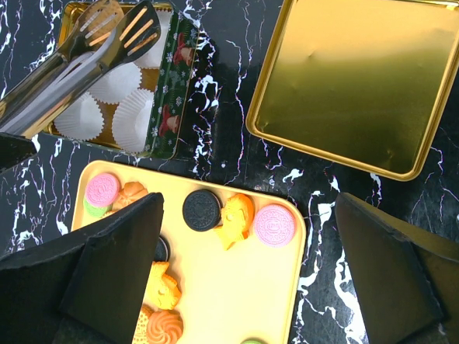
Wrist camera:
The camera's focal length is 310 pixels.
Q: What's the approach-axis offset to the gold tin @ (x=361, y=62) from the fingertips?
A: 18.4 cm
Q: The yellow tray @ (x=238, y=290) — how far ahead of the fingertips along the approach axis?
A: 2.3 cm
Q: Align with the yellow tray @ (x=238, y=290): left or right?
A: left
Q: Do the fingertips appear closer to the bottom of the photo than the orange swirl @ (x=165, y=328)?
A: no
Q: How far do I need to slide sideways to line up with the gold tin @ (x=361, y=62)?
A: right 11.1 cm
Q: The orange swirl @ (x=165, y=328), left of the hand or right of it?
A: left
